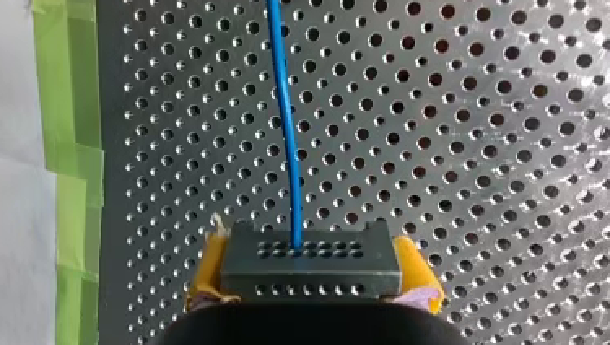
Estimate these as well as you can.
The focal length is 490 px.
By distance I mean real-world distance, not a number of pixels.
point (545,261) ↔ point (568,103) distance: 10 cm
point (545,261) distance to camera: 32 cm
distance from point (404,46) to point (225,179): 15 cm
point (404,46) camera distance: 31 cm
point (239,207) distance from lens: 36 cm
proximity winner point (225,179) vs point (568,103): Point (568,103)
depth reading for point (134,326): 41 cm
